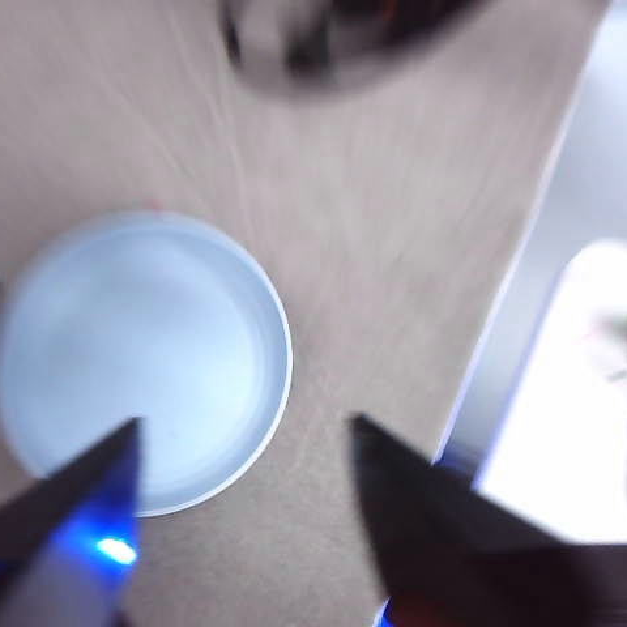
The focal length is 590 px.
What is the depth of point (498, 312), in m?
0.406
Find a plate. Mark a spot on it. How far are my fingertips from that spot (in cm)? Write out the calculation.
Where the fingertips would meet: at (250, 456), depth ≈ 12.3 cm
Plate: at (148, 316), depth ≈ 41.8 cm
Forward = object depth − fingertip depth = 41.8 − 12.3 = 29.5 cm
Right of the fingertips ≈ -7.0 cm
Down from the fingertips ≈ -2.8 cm
Total distance = √(forward² + right² + down²) = √(29.5² + (-7.0)² + (-2.8)²) = 30.4 cm
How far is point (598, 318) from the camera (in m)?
0.396
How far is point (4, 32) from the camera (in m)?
0.484
